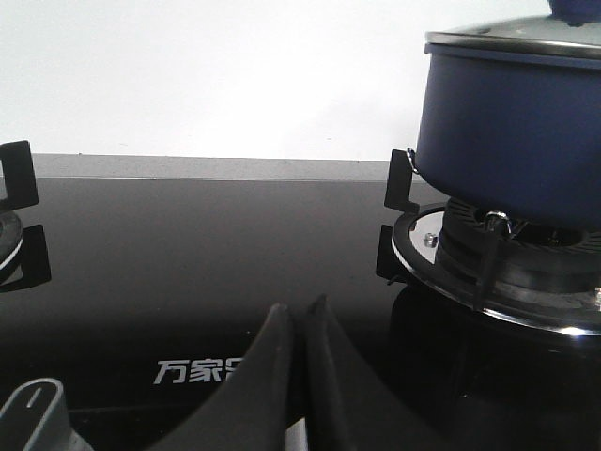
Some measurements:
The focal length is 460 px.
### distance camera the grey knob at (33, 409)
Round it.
Around 17 centimeters

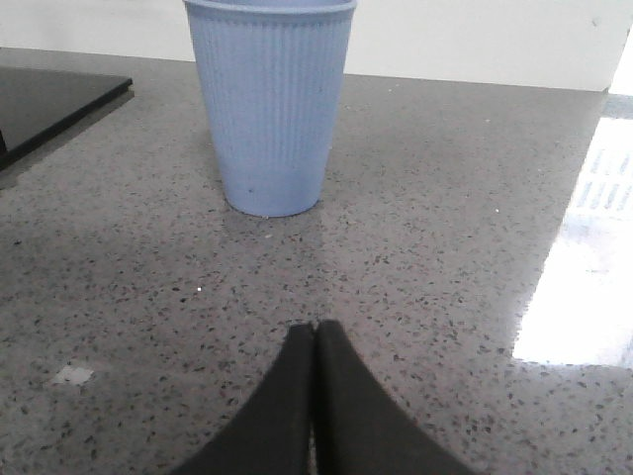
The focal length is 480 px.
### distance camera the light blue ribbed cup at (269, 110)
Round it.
Around 23 centimeters

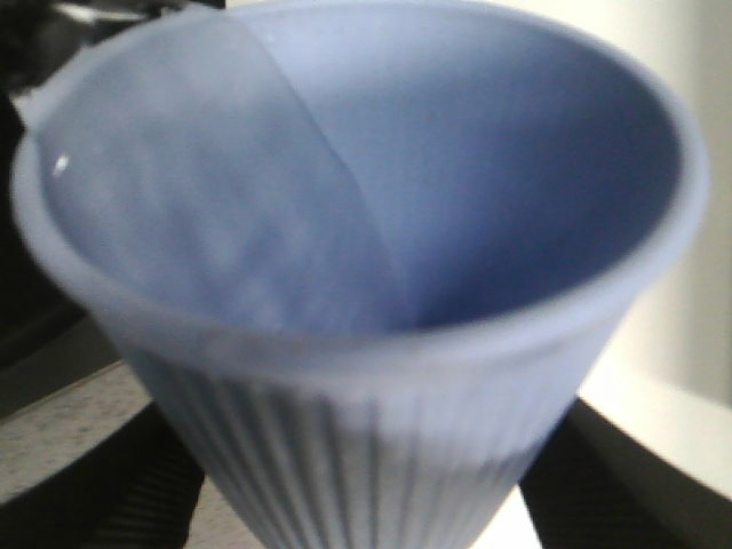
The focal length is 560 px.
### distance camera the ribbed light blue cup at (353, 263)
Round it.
Around 15 centimeters

